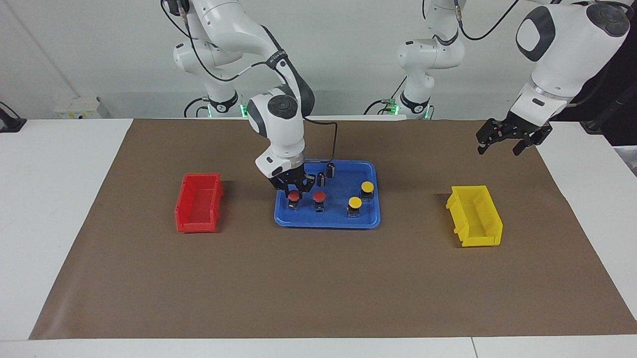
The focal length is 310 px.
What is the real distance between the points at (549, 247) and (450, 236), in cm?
30.8
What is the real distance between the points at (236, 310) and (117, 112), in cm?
173.6
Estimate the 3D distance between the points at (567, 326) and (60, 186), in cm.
159.0
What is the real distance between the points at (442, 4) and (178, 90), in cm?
152.3
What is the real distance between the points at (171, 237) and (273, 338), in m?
0.434
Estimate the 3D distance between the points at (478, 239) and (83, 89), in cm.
217.9
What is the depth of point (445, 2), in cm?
96.5
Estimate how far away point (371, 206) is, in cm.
100.4
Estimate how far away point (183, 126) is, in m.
1.208
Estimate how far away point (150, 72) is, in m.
1.742
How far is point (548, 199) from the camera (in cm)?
104.3
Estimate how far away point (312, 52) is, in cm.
168.0
